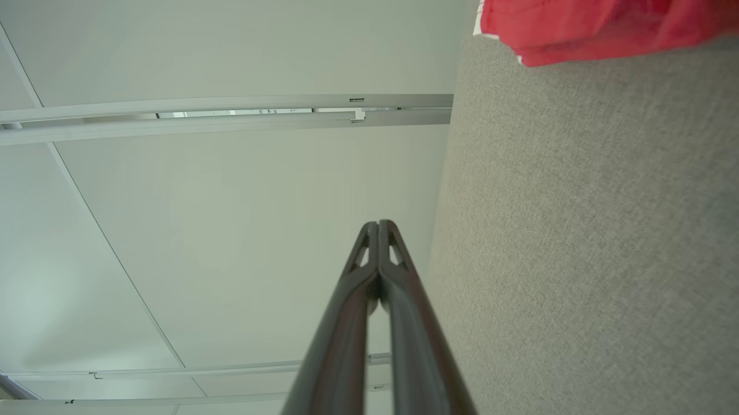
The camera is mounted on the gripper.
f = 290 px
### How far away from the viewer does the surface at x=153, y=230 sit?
It's 808 millimeters away.

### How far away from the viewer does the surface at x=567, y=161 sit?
It's 165 millimeters away.

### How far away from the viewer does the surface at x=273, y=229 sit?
It's 826 millimeters away.

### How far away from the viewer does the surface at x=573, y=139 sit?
It's 160 millimeters away.

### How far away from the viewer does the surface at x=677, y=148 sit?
It's 108 millimeters away.

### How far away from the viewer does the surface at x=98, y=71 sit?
It's 602 millimeters away.

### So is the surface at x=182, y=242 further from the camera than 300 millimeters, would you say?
Yes.

